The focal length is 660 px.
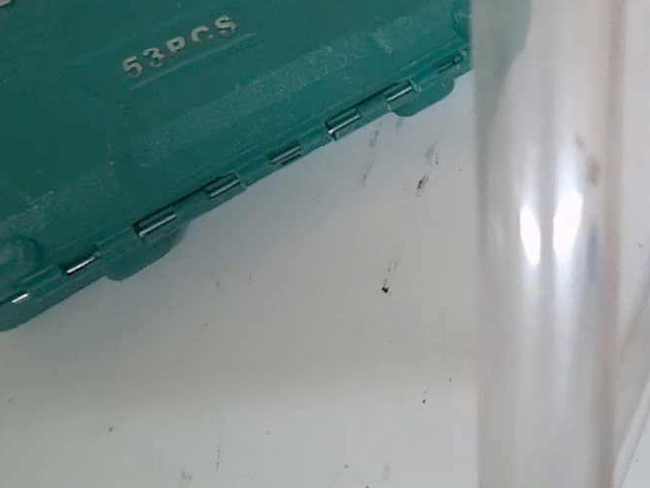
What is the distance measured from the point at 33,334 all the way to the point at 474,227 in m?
0.16

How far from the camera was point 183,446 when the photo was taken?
0.27 metres

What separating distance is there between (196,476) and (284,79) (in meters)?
0.13

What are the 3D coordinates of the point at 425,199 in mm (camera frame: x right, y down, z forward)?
(43, -18, 282)

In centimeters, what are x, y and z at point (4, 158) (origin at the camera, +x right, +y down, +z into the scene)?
(-9.3, -2.6, 25.0)

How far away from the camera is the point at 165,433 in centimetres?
27.1

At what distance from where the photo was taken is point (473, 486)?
0.808 ft

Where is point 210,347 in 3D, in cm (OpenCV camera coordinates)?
(-3.8, 3.5, 27.8)

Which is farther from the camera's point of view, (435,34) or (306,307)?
(306,307)

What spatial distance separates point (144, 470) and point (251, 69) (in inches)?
5.33

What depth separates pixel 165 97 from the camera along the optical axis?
249mm

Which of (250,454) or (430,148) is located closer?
(250,454)

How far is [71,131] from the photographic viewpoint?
0.25 metres

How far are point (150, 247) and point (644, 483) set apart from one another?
0.663 ft

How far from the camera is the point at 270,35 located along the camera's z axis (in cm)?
25.3

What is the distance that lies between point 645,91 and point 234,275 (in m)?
0.19

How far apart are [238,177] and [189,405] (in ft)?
0.26

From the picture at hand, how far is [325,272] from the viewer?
0.28m

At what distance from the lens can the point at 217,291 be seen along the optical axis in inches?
11.18

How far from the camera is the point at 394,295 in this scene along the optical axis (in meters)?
0.27
